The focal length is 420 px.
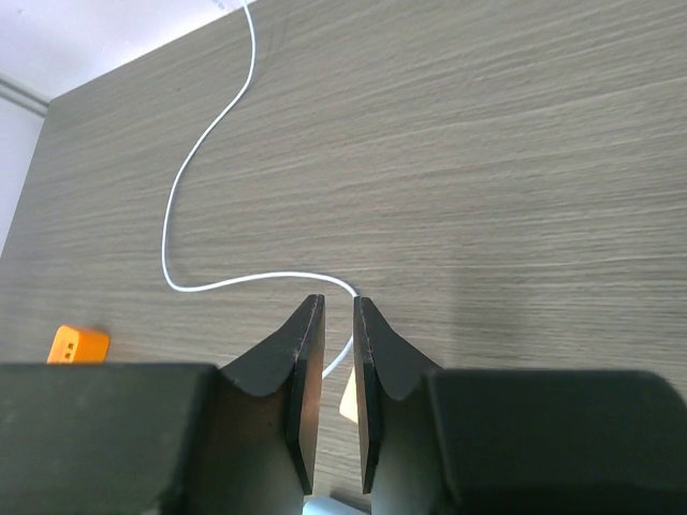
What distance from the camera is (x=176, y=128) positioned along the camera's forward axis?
0.468m

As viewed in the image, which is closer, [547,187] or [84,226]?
[547,187]

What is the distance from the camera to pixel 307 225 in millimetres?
326

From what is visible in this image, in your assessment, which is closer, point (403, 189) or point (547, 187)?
point (547, 187)

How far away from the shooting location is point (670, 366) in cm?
18.8

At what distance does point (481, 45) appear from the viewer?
11.20 inches

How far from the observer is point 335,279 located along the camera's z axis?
0.970 ft

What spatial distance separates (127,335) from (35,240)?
302mm

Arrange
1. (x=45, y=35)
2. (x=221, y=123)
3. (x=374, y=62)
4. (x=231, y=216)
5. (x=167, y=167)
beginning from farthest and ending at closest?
(x=45, y=35) > (x=167, y=167) > (x=221, y=123) > (x=231, y=216) > (x=374, y=62)

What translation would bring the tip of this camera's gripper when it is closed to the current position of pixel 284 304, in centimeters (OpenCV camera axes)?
(-4.3, 1.8, 16.9)

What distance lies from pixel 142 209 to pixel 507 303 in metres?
0.394

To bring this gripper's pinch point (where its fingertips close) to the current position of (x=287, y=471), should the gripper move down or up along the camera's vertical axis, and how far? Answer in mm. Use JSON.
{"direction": "down", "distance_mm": 17}

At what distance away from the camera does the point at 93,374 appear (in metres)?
0.034

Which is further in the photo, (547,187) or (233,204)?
(233,204)

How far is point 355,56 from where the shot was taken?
34.6cm

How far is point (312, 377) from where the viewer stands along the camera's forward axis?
104 mm

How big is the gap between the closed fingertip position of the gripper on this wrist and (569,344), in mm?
135

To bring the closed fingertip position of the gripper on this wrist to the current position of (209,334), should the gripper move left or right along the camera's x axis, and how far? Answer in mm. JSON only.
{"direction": "left", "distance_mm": 111}

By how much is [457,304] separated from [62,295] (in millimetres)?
485

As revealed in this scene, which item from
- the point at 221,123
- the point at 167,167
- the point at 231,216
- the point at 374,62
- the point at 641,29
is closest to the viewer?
the point at 641,29

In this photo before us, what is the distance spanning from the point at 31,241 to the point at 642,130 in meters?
0.717

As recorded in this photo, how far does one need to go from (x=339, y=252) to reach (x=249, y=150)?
15.2 cm

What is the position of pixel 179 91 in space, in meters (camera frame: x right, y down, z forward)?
(-0.192, -0.192, 0.484)

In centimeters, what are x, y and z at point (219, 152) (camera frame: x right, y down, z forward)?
(-12.3, -10.2, 41.1)

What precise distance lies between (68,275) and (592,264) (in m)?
0.555

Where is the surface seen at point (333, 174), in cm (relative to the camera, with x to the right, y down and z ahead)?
(-0.9, -6.4, 32.5)

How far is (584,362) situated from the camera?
0.206 meters
